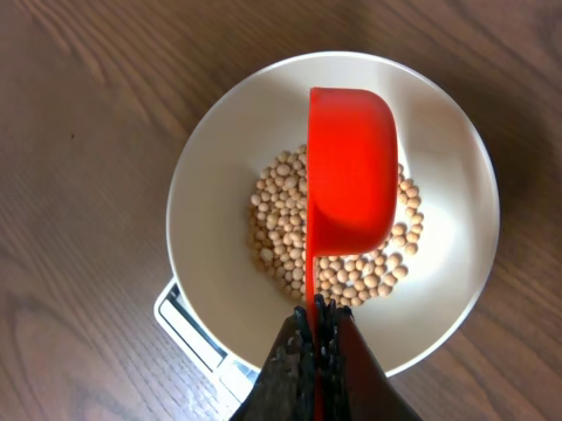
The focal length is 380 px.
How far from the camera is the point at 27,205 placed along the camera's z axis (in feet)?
1.278

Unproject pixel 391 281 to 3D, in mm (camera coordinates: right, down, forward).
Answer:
(68, 43, 229)

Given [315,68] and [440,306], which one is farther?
[315,68]

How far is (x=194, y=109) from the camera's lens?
1.128 ft

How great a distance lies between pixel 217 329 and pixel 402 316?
99mm

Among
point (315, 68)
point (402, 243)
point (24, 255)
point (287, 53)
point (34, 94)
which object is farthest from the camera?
point (34, 94)

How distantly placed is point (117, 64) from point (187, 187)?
23.1 cm

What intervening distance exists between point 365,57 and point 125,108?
10.25 inches

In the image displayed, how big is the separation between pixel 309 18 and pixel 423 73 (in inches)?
4.30

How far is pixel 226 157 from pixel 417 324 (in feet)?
0.473

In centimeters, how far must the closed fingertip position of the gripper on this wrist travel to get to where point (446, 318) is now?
10.1

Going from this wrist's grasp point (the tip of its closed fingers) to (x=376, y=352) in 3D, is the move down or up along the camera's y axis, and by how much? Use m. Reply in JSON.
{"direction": "down", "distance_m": 0.036}

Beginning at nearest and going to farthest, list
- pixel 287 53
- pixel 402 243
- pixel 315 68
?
pixel 315 68 → pixel 402 243 → pixel 287 53

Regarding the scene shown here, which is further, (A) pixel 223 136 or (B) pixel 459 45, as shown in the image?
(B) pixel 459 45

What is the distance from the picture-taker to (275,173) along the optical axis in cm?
25.6

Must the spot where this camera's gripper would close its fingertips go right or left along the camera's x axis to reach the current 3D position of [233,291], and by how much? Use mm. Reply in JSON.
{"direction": "left", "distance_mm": 34}

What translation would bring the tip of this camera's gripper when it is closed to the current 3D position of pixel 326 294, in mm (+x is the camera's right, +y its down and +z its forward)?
(22, 18, 142)

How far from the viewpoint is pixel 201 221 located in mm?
230

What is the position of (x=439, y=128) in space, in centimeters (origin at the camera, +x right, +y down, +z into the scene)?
(8.1, -4.2, 18.9)

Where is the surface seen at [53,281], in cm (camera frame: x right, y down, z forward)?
(-21.0, 6.6, 36.5)

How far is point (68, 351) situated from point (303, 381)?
1.160ft

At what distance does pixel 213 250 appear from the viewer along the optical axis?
23.4 centimetres

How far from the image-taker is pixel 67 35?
1.335ft

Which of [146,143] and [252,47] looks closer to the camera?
[252,47]

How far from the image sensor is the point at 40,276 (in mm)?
371

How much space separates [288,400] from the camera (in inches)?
2.43

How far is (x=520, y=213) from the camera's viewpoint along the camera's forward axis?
9.71 inches
